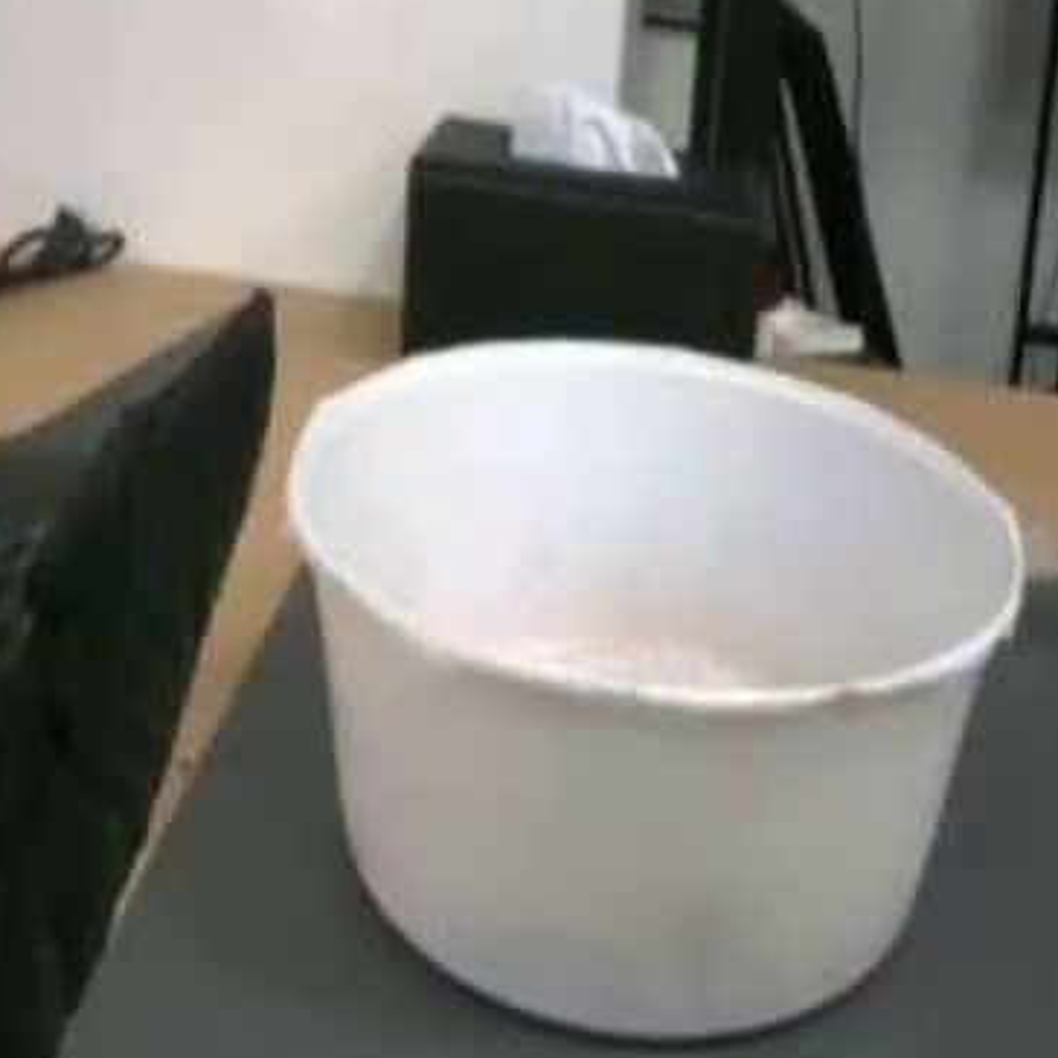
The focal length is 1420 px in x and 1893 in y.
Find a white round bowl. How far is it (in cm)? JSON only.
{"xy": [664, 608], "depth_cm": 54.7}
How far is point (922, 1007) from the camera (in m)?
0.413
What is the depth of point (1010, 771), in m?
0.522
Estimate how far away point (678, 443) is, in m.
0.546
